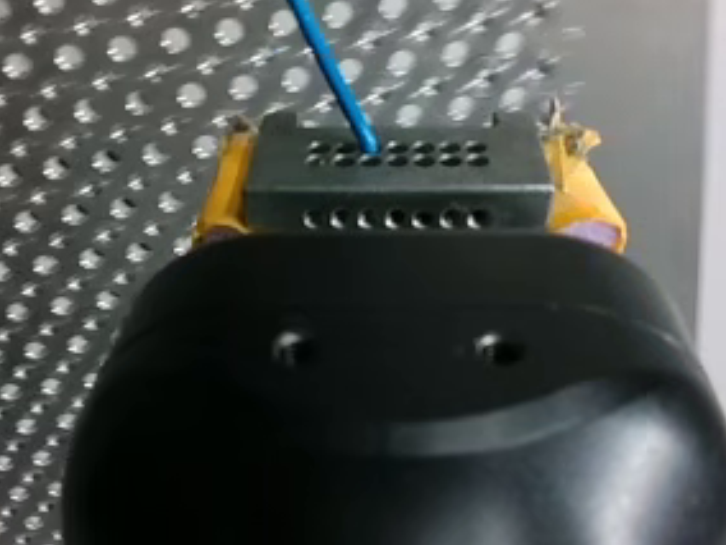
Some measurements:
pixel (x=369, y=165) vs pixel (x=701, y=252), which is further away Answer: Pixel (x=701, y=252)
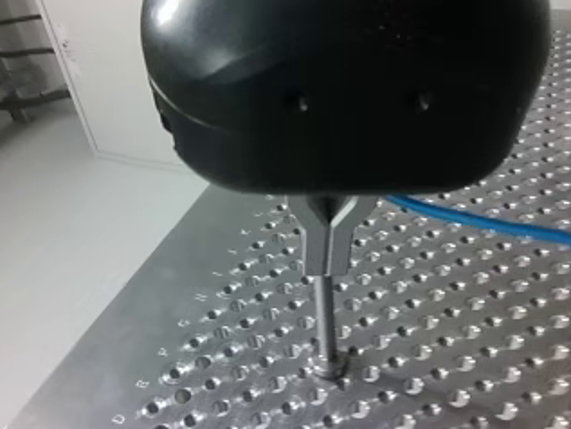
pixel (x=108, y=181) vs pixel (x=38, y=116), which is further away Answer: Pixel (x=38, y=116)
